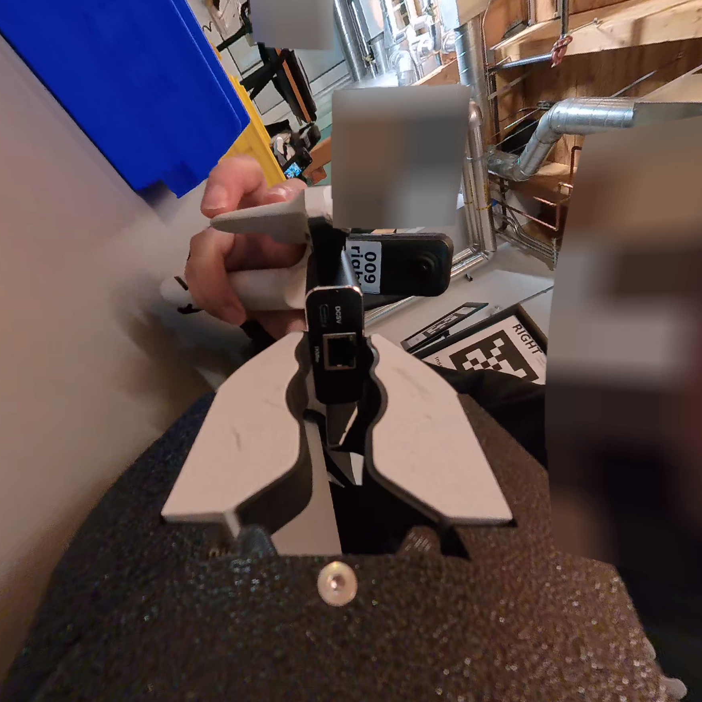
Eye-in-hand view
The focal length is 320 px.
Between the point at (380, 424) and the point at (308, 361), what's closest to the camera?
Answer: The point at (380, 424)
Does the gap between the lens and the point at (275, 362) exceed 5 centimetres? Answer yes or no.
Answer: Yes
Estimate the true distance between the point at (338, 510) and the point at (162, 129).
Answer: About 37.6 centimetres
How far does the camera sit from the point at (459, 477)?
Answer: About 6.9 centimetres
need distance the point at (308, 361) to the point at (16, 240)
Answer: About 14.3 centimetres
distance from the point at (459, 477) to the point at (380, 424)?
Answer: About 2.2 centimetres
